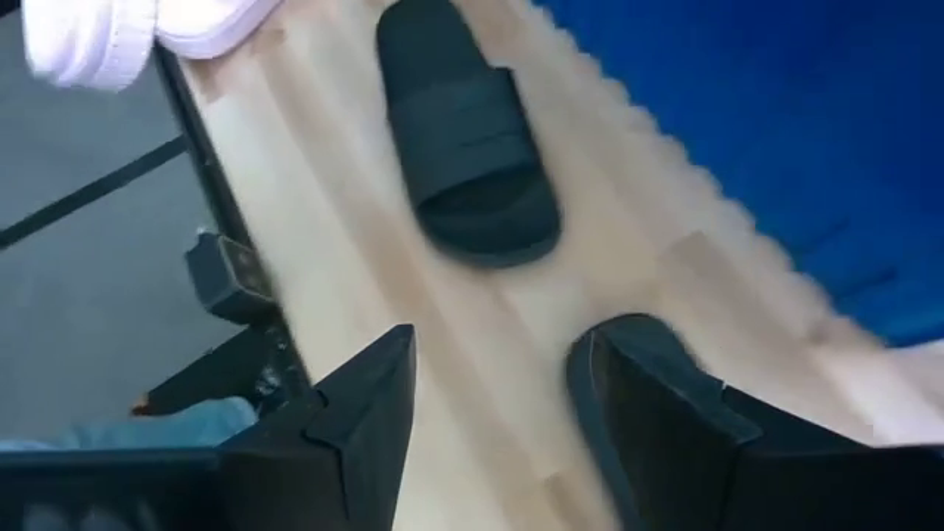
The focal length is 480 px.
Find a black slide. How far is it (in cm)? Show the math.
Position in the image: (483, 201)
Endpoints: (399, 154), (524, 110)
Size in the image = √((524 - 399)² + (154 - 110)²) = 133 px
Physical size ≈ 8.4 cm
Distance = focal length · physical size / size in the image = 480 · 8.4 / 133 = 30.3 cm
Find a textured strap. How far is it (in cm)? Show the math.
Position in the image: (460, 127)
Endpoints: (400, 154), (523, 112)
Size in the image = √((523 - 400)² + (154 - 112)²) = 130 px
Physical size ≈ 8.2 cm
Distance = focal length · physical size / size in the image = 480 · 8.2 / 130 = 30.3 cm
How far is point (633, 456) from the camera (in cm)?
8.6
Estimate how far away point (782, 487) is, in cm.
5.1
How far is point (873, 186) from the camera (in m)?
0.219
